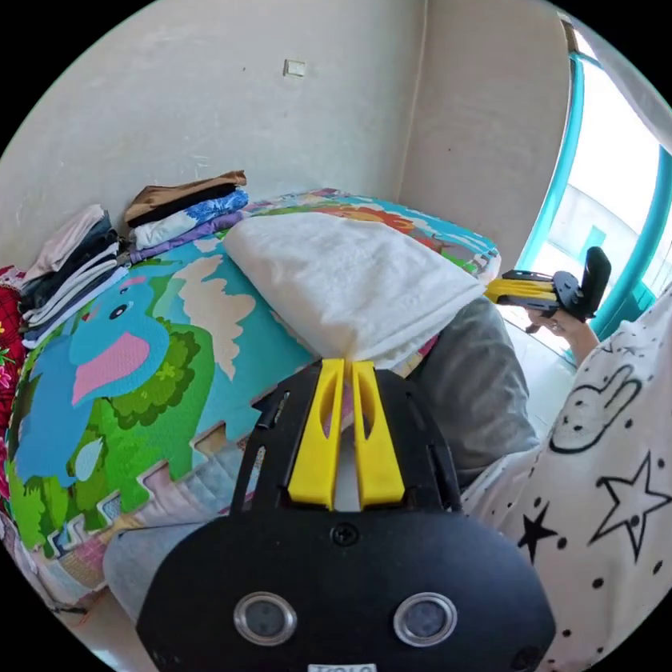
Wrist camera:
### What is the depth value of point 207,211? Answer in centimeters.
Roughly 64.1cm.

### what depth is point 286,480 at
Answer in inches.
Roughly 2.4in.

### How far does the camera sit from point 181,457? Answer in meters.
Roughly 0.207m.

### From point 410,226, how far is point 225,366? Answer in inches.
Roughly 29.3in.

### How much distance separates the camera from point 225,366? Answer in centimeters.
Roughly 29.7cm.

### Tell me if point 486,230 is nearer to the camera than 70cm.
No.

